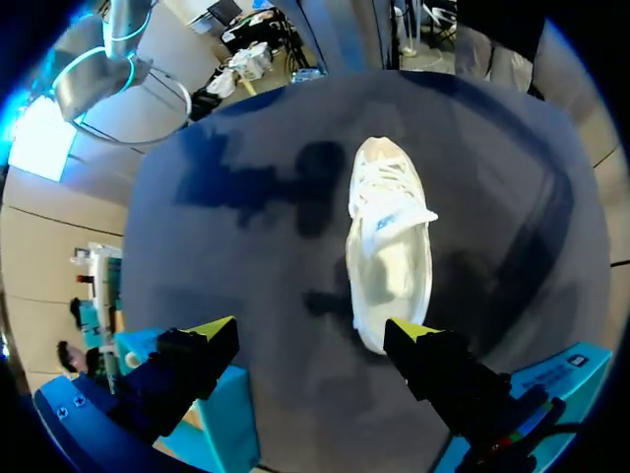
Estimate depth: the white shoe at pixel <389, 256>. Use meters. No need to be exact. 0.25
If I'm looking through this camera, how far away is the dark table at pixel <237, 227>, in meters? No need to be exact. 0.38
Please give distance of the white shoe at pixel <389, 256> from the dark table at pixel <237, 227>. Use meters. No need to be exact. 0.27
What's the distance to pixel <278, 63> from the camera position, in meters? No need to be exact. 1.57
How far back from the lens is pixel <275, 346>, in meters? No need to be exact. 0.32
